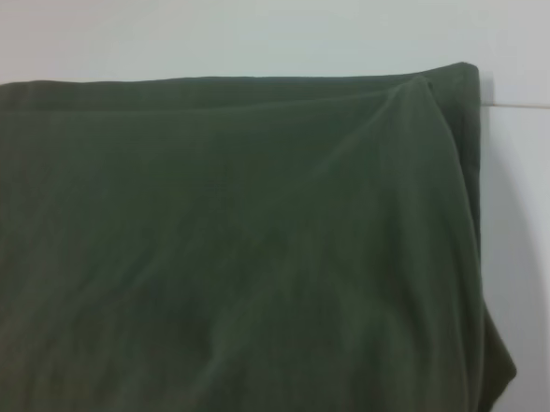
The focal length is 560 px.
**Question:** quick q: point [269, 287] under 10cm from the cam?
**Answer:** no

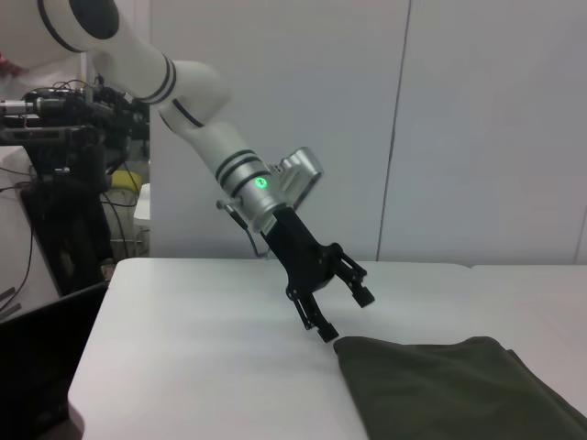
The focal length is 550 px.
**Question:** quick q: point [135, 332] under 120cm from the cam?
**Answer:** yes

